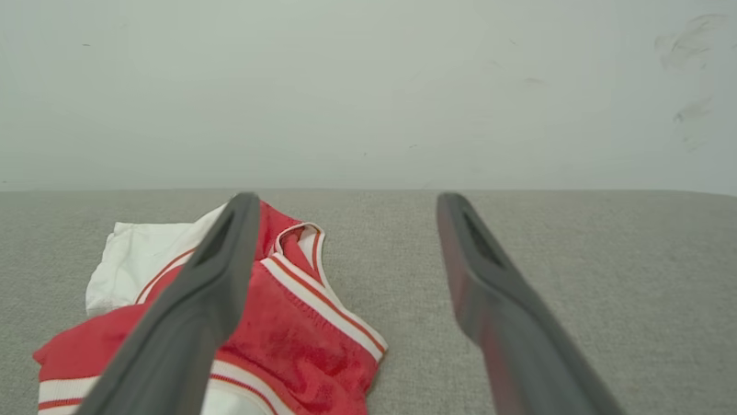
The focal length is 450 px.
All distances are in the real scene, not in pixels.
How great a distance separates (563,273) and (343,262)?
0.163 m

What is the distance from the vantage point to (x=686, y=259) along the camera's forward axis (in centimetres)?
34.7

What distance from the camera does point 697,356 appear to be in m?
0.266

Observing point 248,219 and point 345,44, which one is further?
point 345,44

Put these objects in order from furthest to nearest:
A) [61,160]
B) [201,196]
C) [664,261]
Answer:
[61,160], [201,196], [664,261]

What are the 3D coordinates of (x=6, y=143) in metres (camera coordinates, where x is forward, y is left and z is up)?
(0.744, 0.644, 0.114)

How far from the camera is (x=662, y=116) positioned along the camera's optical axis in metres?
0.599

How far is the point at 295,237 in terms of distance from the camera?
36.7 cm

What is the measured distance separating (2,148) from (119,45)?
1.108 feet

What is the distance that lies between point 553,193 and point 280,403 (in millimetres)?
358

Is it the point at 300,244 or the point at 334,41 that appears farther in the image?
the point at 334,41

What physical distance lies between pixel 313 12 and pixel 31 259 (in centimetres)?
43.5

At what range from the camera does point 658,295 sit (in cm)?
31.2

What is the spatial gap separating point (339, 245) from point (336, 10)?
0.357 meters

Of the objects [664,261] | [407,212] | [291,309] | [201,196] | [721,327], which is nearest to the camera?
[291,309]

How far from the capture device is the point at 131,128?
0.697 m

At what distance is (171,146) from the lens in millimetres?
704

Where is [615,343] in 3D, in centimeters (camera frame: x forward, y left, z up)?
(27.6, -14.7, -8.1)

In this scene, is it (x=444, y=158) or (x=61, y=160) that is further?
(x=61, y=160)

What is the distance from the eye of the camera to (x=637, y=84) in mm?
583

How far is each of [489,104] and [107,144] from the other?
2.005ft

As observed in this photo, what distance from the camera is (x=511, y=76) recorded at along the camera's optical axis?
23.51 inches

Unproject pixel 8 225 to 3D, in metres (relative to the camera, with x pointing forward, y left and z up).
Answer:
(0.460, 0.391, -0.021)
